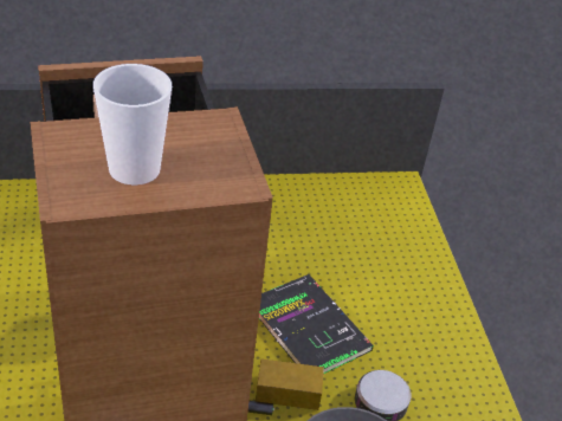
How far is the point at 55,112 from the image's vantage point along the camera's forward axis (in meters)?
1.124

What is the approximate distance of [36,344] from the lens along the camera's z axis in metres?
1.398

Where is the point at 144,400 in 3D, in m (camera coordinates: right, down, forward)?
(-0.171, 0.239, 1.091)

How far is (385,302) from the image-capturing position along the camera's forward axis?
154.5 centimetres

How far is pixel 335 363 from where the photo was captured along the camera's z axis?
1.410 metres

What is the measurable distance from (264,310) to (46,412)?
394 millimetres

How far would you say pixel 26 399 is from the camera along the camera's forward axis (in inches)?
51.86

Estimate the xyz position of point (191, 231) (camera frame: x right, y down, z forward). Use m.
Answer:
(-0.095, 0.022, 0.920)

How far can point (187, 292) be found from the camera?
0.981 meters

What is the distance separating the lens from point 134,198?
0.903 metres

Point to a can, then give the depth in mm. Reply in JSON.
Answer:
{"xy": [383, 395], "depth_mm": 1345}

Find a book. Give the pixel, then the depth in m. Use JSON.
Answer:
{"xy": [311, 325], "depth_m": 1.466}

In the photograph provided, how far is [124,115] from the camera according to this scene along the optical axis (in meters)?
0.849
